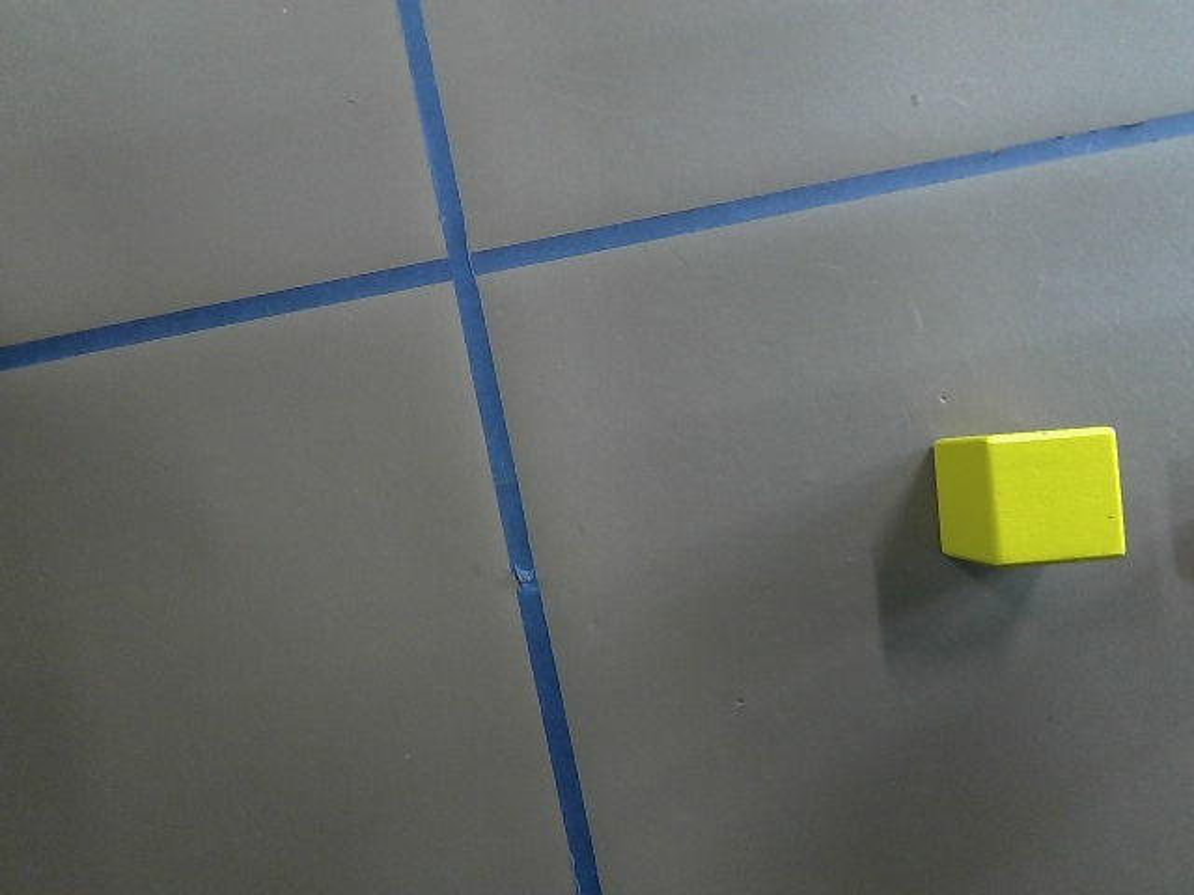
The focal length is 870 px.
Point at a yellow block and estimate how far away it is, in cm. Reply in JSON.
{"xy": [1021, 495], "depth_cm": 31.8}
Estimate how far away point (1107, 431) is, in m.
0.32
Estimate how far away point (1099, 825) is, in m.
0.36
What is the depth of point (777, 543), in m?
0.36
